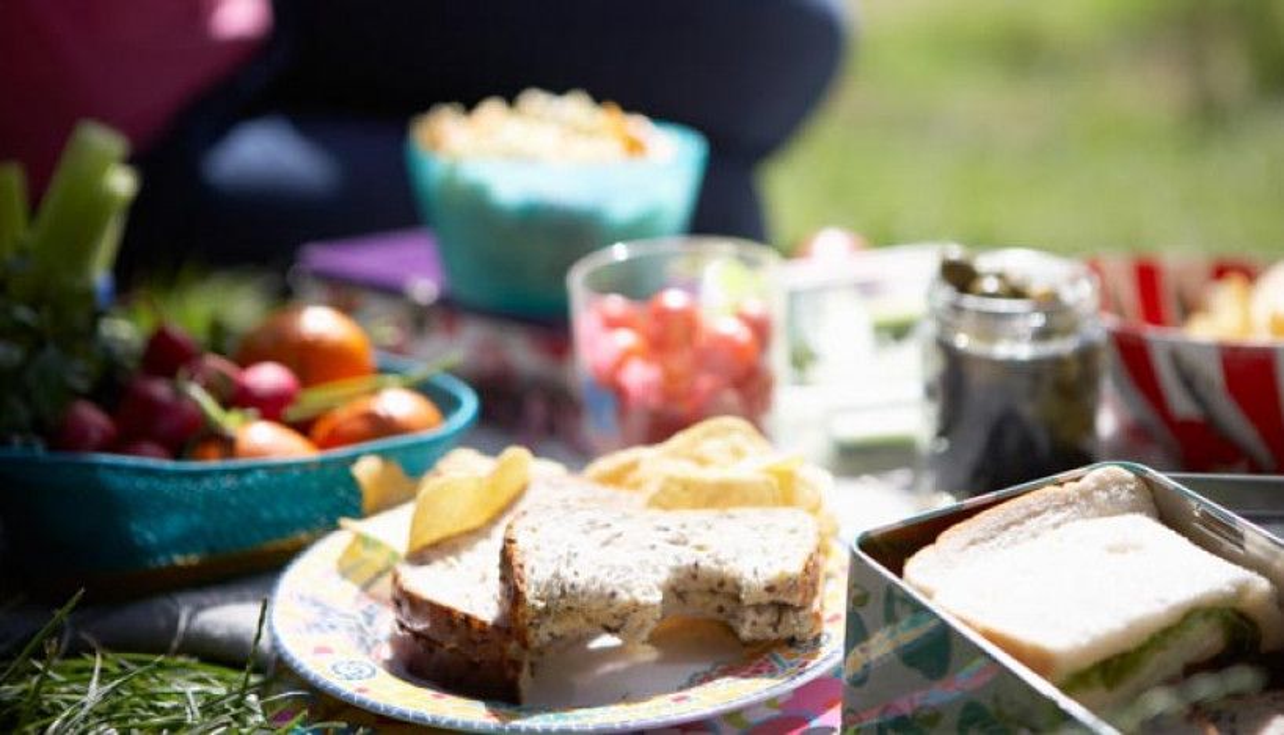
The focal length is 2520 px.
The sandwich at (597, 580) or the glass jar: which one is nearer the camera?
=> the sandwich
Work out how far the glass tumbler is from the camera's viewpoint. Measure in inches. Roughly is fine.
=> around 42 in
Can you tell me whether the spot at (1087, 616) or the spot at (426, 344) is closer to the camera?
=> the spot at (1087, 616)
